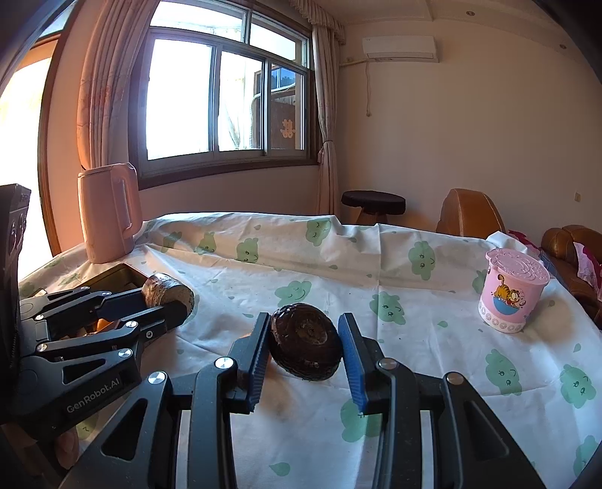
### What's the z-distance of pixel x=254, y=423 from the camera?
Seen from the camera, pixel x=254, y=423 lies at a depth of 14.0 cm.

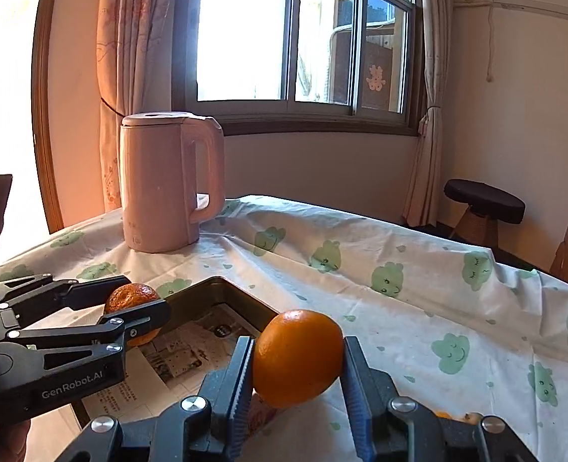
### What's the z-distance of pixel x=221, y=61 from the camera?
Seen from the camera, pixel x=221, y=61 lies at a depth of 122.1 cm.

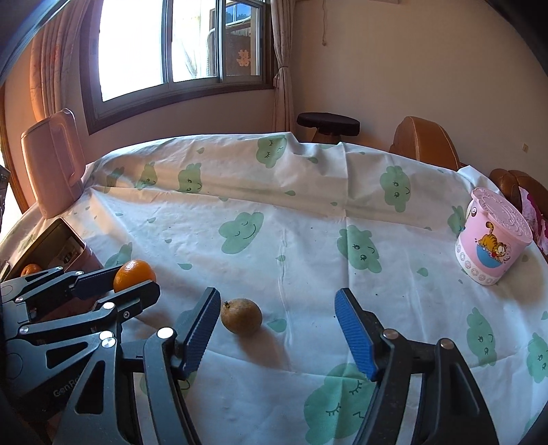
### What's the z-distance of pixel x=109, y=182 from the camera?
Seen from the camera, pixel x=109, y=182 lies at a depth of 30.1 cm.

